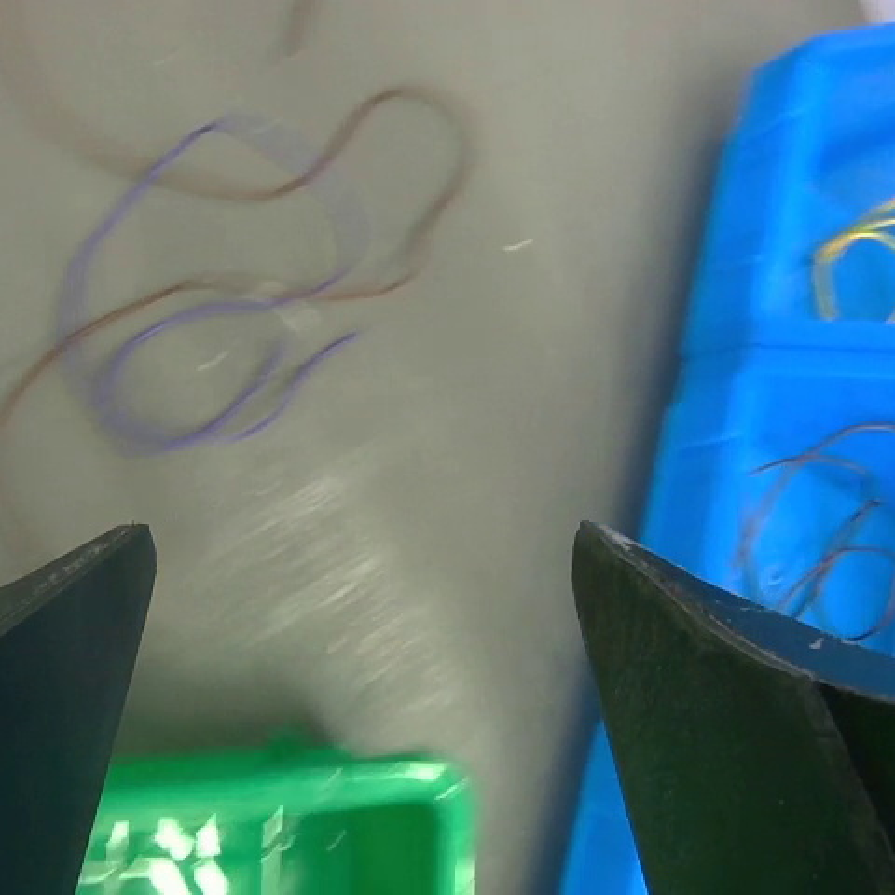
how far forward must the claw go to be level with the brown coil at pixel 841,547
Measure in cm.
13.6 centimetres.
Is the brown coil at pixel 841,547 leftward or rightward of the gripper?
Right.
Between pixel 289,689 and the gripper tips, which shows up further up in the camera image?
The gripper tips.
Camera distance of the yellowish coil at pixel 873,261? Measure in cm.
41.9 centimetres.
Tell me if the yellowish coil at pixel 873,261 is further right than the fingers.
Yes.
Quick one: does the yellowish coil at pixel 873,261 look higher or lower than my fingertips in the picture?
Higher.
